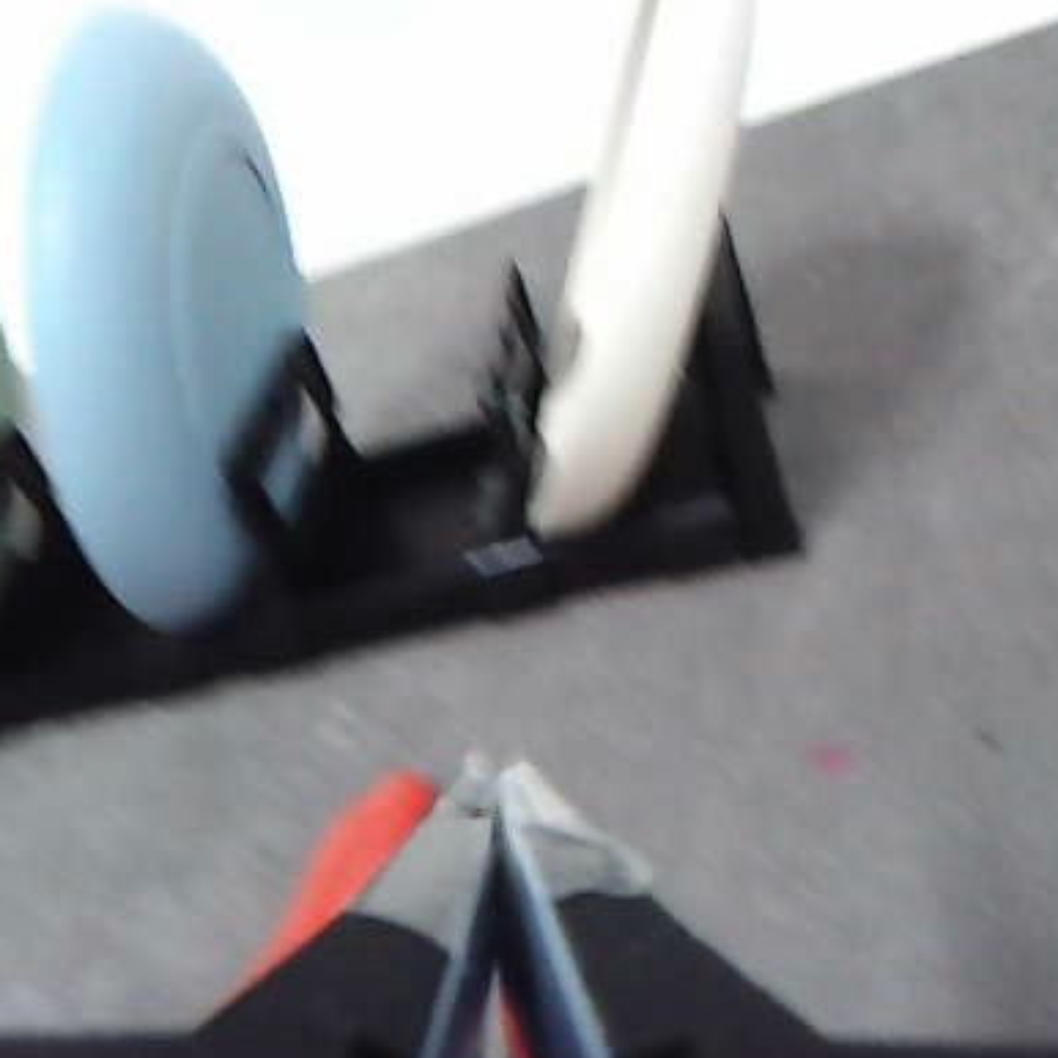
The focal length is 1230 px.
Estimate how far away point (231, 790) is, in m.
0.389
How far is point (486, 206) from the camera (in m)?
0.762
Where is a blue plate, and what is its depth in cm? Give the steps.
Pixel: (163, 278)
Edge pixels: (165, 26), (165, 629)
Span in pixels = 629 − 26 = 603 px
Real span ≈ 18.0 cm
Depth = focal length × real span / span in pixels = 1230 × 18.0 / 603 = 36.7 cm
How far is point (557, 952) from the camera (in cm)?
9.1
